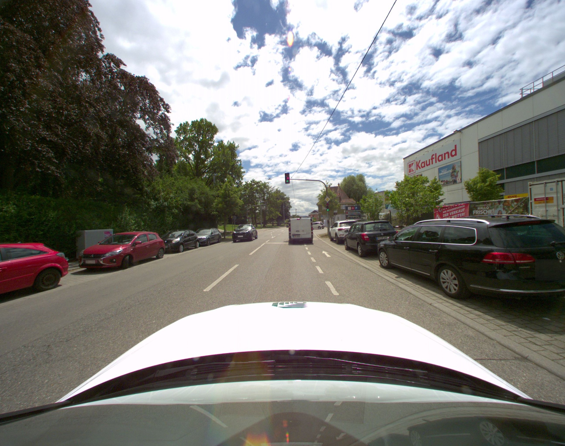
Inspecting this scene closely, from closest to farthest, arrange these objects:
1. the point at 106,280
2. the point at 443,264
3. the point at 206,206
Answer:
the point at 443,264, the point at 106,280, the point at 206,206

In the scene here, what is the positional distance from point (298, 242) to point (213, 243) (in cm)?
805

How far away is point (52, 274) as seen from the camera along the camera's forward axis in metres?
6.18

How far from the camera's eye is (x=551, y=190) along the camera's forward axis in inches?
386

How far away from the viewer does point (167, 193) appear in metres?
18.5

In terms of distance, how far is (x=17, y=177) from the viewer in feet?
42.6

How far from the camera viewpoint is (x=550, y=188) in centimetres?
981

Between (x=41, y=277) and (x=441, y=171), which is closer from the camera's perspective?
(x=41, y=277)

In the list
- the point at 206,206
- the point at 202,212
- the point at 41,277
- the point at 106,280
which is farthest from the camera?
the point at 206,206

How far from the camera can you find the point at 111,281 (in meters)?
6.57

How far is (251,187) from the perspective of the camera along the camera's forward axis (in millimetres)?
70345

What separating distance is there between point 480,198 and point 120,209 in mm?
26807

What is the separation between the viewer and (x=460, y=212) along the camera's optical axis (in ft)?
49.6

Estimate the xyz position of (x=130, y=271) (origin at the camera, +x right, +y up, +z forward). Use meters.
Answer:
(-6.19, -1.93, 8.38)

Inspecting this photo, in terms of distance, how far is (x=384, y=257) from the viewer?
22.3 ft

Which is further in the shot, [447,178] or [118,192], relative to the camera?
[447,178]

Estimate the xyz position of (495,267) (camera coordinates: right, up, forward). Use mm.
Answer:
(3194, -691, 3226)

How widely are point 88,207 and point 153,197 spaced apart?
568 centimetres

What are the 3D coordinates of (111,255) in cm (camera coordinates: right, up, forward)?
(-687, -131, 829)

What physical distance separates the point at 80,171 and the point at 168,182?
5756 mm

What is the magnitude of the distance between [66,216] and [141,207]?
6265 mm

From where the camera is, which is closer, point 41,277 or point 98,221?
point 41,277

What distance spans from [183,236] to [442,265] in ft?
46.5
